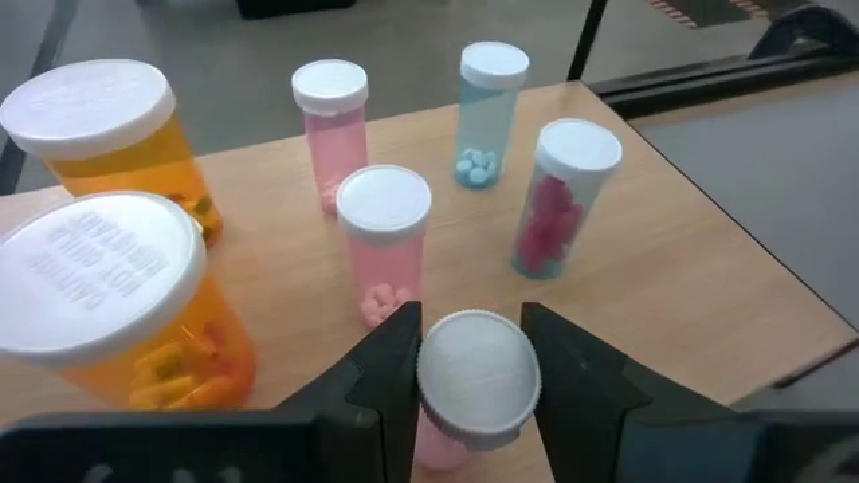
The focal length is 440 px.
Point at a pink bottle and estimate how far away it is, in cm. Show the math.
Location: (463, 396)
Edges: (477, 450), (480, 309)
Apparent span = √((480 − 477)² + (450 − 309)²) = 141 px
True span ≈ 2.8 cm
Distance from the camera = focal length × true span ÷ apparent span = 440 × 2.8 ÷ 141 = 8.7 cm
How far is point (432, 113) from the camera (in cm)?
24.8
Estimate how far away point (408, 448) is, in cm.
8.8
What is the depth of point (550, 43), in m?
2.12
